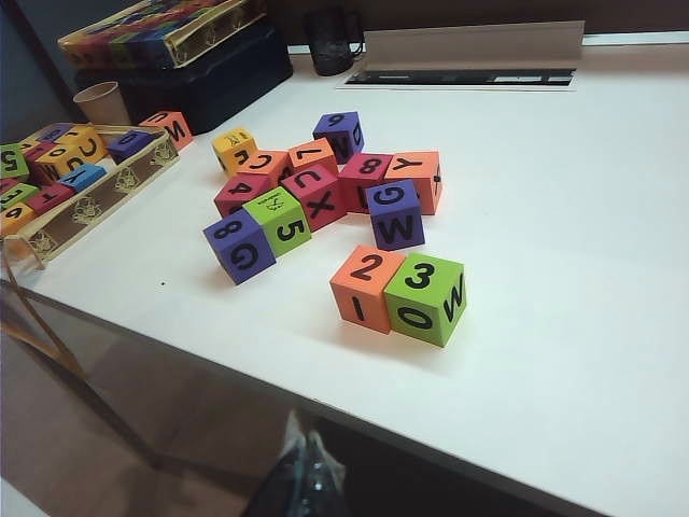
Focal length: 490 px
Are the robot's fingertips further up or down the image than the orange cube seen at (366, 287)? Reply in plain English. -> The robot's fingertips are further down in the image.
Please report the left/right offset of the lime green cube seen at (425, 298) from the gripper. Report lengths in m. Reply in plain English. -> 0.063 m right, roughly.
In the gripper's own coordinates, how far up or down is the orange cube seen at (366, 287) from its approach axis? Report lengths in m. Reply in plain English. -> Go 0.152 m down.
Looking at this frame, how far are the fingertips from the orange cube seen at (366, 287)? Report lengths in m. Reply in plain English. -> I'd put it at 0.312 m.
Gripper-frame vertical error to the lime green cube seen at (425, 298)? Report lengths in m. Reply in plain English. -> Move the gripper 0.147 m down.
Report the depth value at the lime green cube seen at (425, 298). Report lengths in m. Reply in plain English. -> It's 0.384 m away.
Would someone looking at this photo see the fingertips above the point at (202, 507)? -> Yes.
